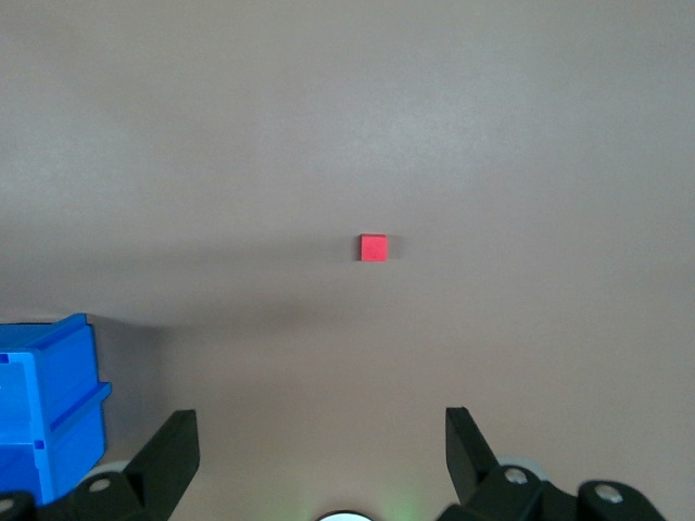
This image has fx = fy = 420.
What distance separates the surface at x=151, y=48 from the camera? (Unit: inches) Roughly 22.5 inches.
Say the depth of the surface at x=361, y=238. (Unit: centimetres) That's 62.6 centimetres.
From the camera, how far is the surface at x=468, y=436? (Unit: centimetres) 12.5 centimetres from the camera.
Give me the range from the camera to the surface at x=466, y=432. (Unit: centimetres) 12.7 centimetres.
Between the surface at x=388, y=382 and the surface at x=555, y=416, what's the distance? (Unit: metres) Just about 0.283 metres.
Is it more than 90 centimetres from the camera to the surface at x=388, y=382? No.
